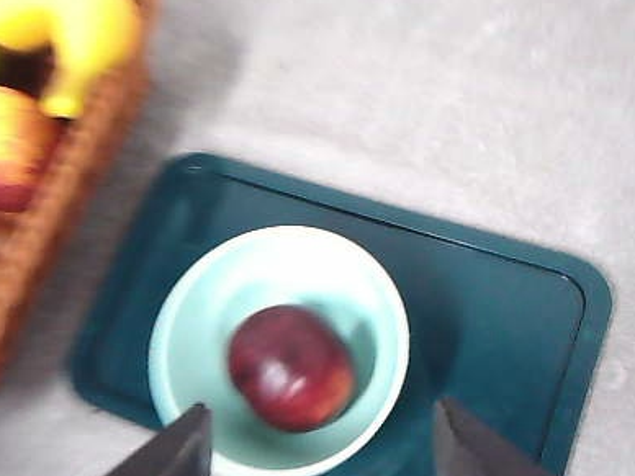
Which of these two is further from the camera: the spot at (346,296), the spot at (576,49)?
the spot at (576,49)
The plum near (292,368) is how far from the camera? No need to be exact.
around 33 centimeters
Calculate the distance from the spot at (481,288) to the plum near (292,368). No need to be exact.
around 12 centimeters
